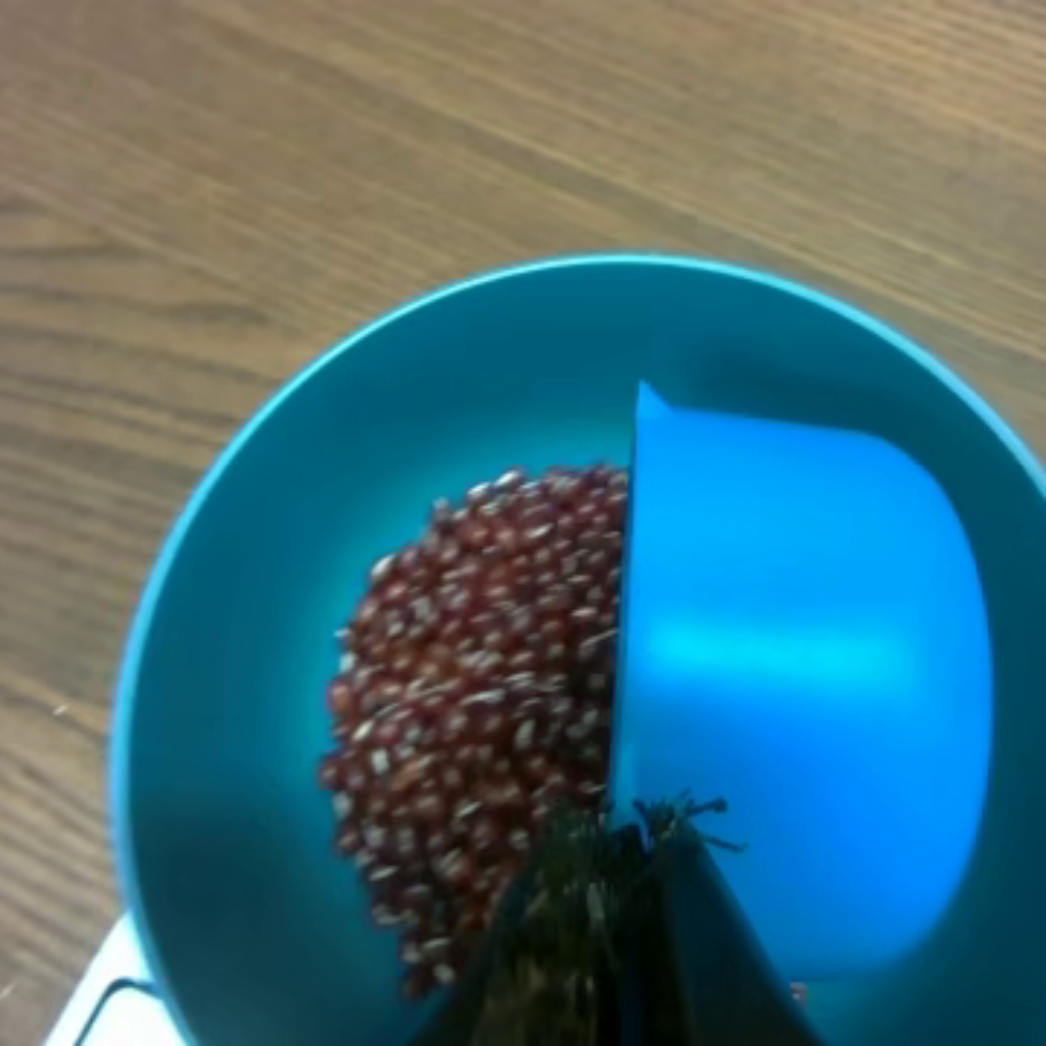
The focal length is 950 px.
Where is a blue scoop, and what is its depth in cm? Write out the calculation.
Position in the image: (803, 713)
Opposite edges: (621, 676), (989, 701)
Size in the image = √((989 − 621)² + (701 − 676)²) = 369 px
Real size ≈ 4.4 cm
Distance from the camera = focal length × real size ÷ size in the image = 950 × 4.4 ÷ 369 = 11.3 cm
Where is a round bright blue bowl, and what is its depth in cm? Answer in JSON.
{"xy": [480, 387], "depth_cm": 19.4}
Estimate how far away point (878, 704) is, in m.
0.105
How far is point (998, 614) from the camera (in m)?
0.178
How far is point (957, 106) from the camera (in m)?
0.335
